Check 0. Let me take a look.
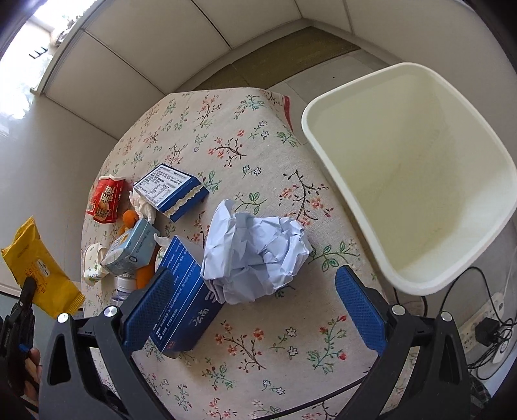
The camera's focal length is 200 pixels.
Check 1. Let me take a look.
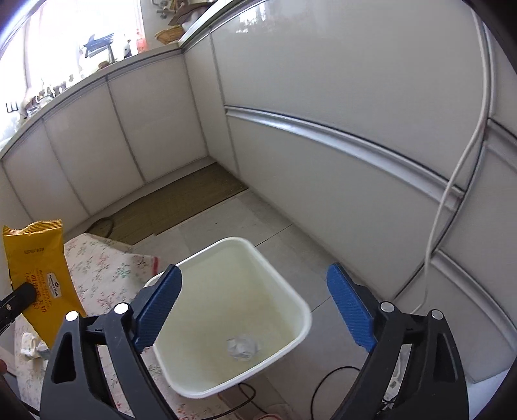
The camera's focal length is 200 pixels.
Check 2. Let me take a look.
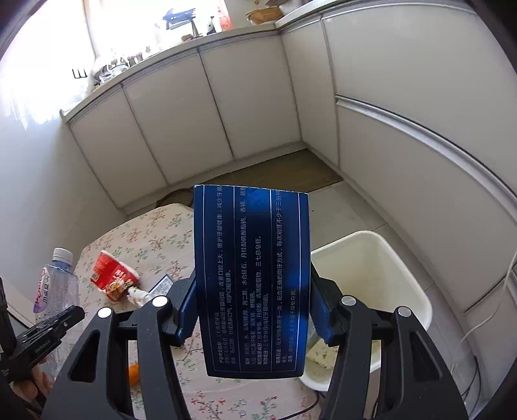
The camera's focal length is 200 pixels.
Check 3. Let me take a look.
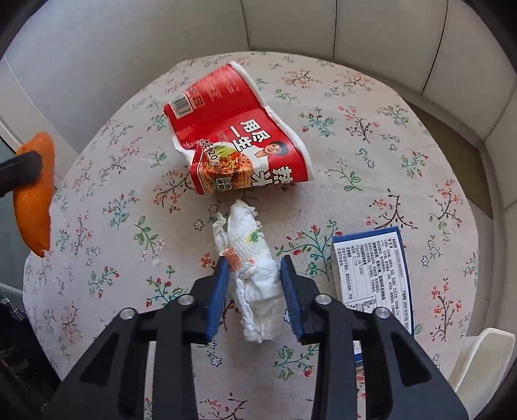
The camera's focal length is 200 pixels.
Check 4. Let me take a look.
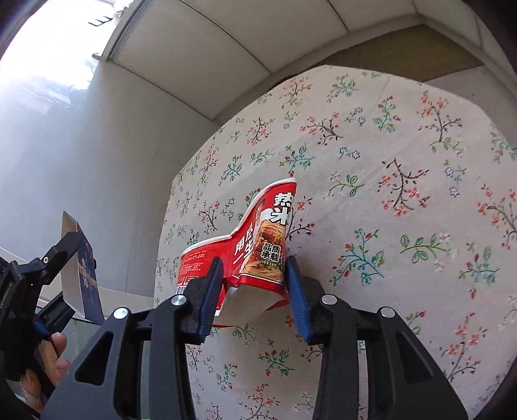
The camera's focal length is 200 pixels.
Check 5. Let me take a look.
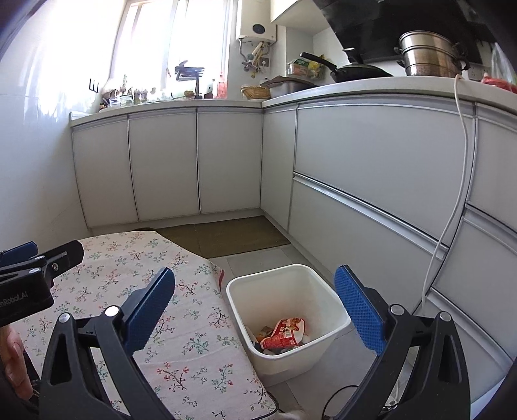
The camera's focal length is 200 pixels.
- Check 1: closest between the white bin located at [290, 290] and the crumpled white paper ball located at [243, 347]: the white bin
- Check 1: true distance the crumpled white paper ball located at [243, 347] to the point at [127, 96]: 1.101 metres
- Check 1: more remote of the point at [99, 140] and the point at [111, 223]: the point at [111, 223]
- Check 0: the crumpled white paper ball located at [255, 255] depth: 0.147 metres
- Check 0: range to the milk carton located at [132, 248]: 0.187 metres
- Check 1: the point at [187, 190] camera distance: 1.015 metres
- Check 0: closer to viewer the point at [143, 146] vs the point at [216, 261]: the point at [216, 261]
